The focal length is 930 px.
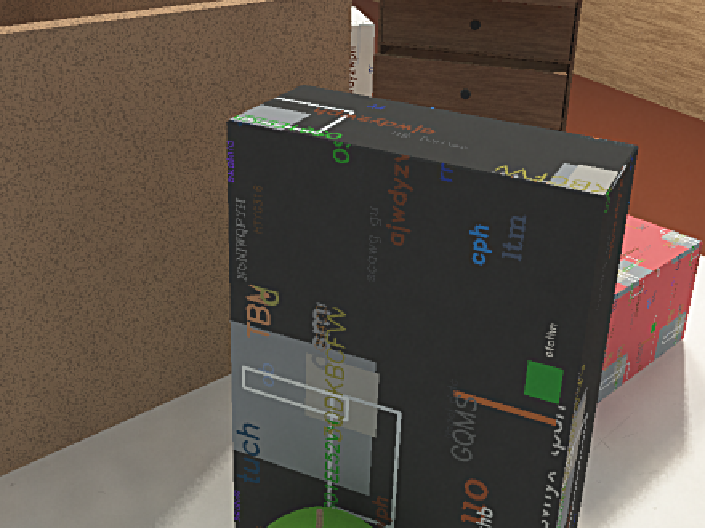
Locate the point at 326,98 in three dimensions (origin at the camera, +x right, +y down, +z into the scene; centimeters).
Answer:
(-1.1, -6.9, 38.8)

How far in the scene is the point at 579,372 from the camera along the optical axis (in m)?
0.33

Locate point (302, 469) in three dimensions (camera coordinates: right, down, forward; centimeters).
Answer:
(-2.1, 8.9, 41.4)

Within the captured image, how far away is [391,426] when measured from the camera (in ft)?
1.25

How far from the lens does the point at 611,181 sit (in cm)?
31.4

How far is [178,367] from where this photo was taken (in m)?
0.54

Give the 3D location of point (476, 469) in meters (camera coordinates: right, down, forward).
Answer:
(0.049, 0.081, 0.371)

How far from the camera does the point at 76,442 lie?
50.9 cm

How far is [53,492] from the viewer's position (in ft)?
1.56

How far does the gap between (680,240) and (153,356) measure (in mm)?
330

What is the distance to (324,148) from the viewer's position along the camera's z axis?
0.34m

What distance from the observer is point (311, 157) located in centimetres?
34.7

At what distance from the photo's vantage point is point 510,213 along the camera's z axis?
1.049ft
